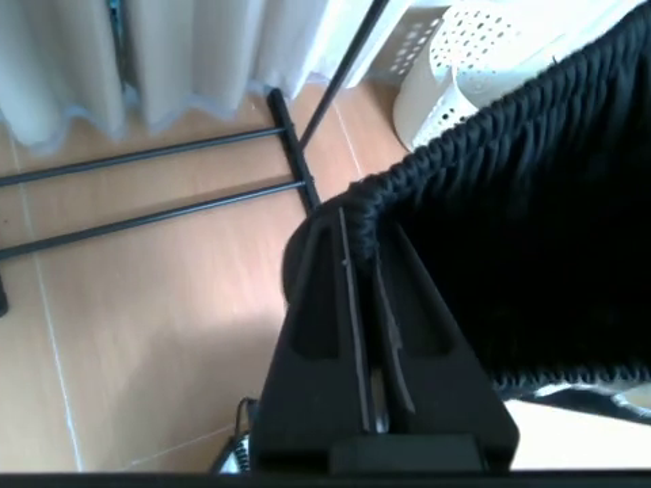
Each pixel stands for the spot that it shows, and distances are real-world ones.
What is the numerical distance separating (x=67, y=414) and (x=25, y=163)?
0.573m

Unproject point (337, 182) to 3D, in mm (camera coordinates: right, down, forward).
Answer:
(31, -175, 1250)

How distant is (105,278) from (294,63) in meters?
0.690

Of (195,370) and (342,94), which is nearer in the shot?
(195,370)

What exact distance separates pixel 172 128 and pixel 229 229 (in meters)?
0.307

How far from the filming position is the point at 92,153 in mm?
1063

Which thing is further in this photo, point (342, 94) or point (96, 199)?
point (342, 94)

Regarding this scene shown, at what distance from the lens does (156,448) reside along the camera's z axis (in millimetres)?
930

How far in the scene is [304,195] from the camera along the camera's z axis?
3.906ft

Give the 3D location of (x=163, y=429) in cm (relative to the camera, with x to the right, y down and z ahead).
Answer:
(-35.0, 39.9, 94.6)

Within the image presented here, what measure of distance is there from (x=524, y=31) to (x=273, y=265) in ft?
3.107

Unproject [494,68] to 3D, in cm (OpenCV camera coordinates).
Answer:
(51.5, -53.8, 135.0)

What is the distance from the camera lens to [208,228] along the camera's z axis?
1103mm

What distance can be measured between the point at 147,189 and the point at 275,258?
14.14 inches

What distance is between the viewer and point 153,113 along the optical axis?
107.5 cm

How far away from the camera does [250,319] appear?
1069mm

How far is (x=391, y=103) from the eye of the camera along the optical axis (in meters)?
1.391

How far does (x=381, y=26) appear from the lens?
1.086 m

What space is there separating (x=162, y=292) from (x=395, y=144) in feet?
2.600

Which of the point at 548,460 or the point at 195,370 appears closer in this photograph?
the point at 195,370

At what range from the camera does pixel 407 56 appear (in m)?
1.296
